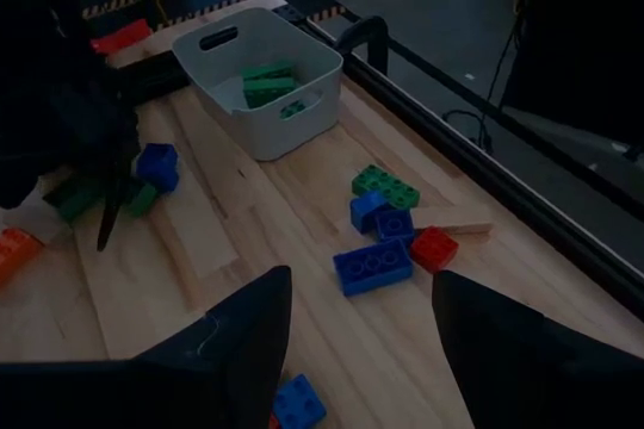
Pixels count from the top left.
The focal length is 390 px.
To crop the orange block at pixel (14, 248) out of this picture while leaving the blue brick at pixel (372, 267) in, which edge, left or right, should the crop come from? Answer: left
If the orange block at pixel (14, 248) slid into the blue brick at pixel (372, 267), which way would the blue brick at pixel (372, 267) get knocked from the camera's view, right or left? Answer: right
